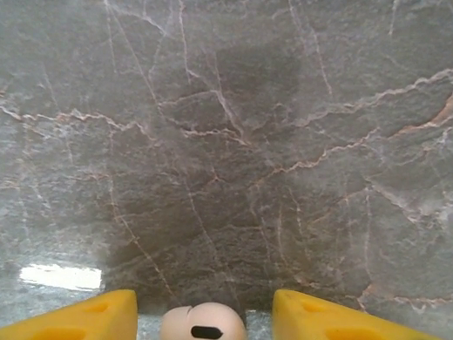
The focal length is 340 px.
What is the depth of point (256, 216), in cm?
8.7
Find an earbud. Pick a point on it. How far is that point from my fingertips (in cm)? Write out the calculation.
Where the fingertips would meet: pixel (205, 304), depth ≈ 9.3 cm
Earbud: pixel (206, 332), depth ≈ 8.2 cm
Ahead = object depth - fingertip depth = 8.2 - 9.3 = -1.1 cm
Right of the fingertips ≈ 0.0 cm
Down from the fingertips ≈ 0.3 cm
Straight-line distance = √(ahead² + right² + down²) = √((-1.1)² + 0.0² + 0.3²) = 1.1 cm
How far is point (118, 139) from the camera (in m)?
0.09
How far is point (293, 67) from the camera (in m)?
0.08
